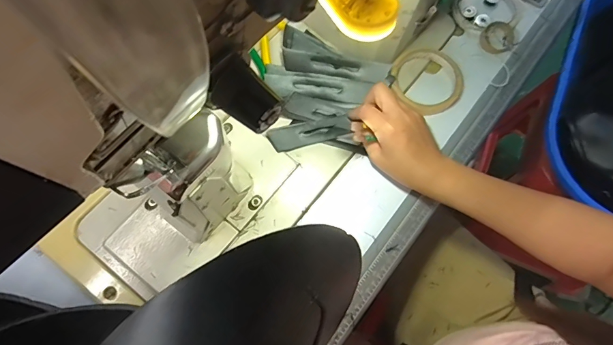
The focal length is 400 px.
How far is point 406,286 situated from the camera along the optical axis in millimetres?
572

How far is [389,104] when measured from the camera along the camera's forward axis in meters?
0.428

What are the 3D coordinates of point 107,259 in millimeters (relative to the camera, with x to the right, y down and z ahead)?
(-206, 90, 441)

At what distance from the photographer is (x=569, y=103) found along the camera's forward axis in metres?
0.584

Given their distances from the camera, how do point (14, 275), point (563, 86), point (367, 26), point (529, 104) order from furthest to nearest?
point (529, 104), point (563, 86), point (14, 275), point (367, 26)

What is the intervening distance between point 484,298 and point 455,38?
1.163 feet

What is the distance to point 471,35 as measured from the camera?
1.697 feet

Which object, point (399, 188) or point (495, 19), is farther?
point (495, 19)

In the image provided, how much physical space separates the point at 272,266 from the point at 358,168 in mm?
194

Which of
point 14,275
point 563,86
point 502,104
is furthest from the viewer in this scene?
point 563,86

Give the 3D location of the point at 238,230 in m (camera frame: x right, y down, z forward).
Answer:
(-0.072, 0.062, 0.446)

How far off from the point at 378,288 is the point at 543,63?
100.1cm

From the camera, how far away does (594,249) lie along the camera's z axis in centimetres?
38.6

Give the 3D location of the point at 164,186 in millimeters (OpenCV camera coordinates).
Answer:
(-98, 9, 289)

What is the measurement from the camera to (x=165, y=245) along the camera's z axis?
437 millimetres

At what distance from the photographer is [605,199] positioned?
0.552m

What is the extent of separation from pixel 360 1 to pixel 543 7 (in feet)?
1.549

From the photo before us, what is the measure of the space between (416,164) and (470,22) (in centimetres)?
24.6

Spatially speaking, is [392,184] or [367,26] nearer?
[367,26]

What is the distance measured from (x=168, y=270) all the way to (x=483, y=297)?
0.400m

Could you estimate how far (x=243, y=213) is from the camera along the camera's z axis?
1.471 feet

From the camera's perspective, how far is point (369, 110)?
1.421 ft

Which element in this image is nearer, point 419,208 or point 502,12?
point 419,208
